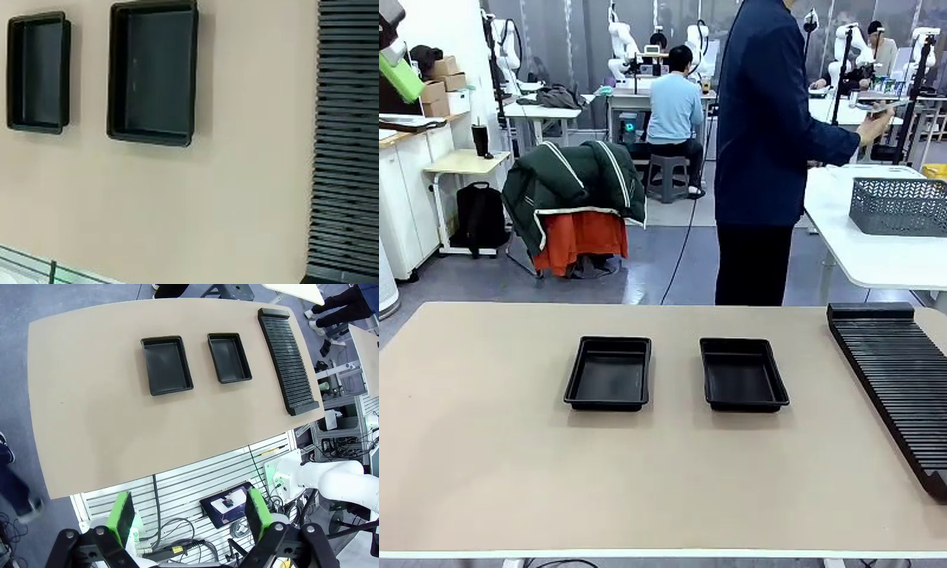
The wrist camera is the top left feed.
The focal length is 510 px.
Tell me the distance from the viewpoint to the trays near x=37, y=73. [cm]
It's about 82.7 centimeters away.
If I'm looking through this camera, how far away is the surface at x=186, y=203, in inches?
27.1 inches, roughly.
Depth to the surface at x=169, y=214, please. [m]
I'd say 0.706 meters.
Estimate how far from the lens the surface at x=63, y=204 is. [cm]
Looks like 82.2 centimeters.
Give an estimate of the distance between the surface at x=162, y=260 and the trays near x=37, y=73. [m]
I'd say 0.376 meters.
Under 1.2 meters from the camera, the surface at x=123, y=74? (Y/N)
Y
